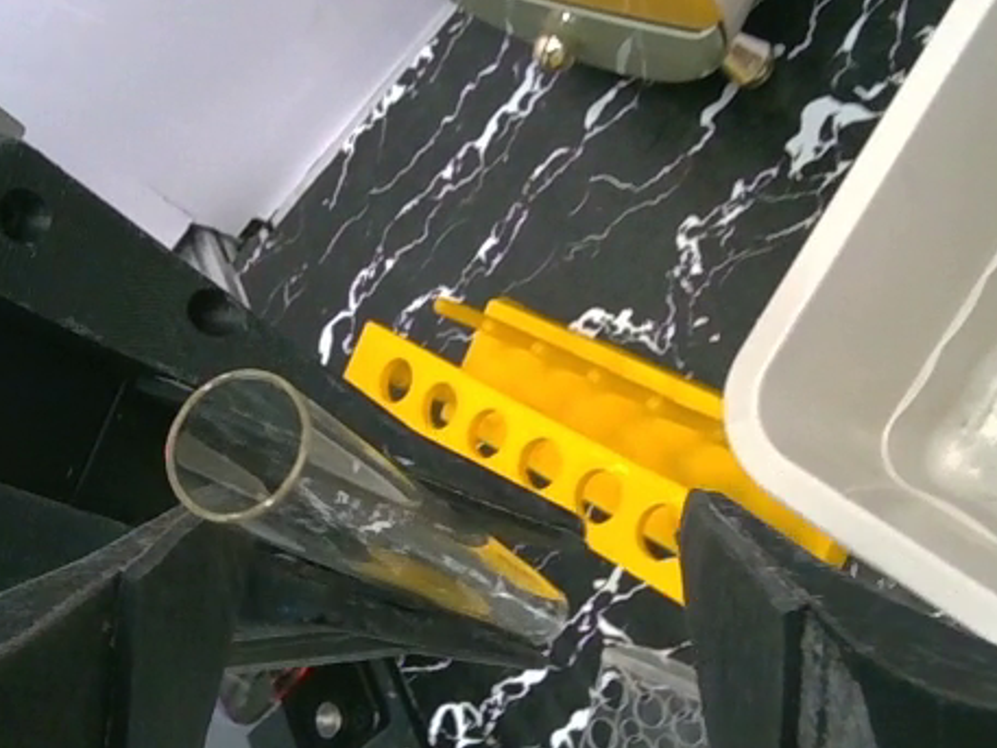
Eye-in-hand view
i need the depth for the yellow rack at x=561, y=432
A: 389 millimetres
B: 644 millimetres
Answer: A: 389 millimetres
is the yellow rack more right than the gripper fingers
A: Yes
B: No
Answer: A: Yes
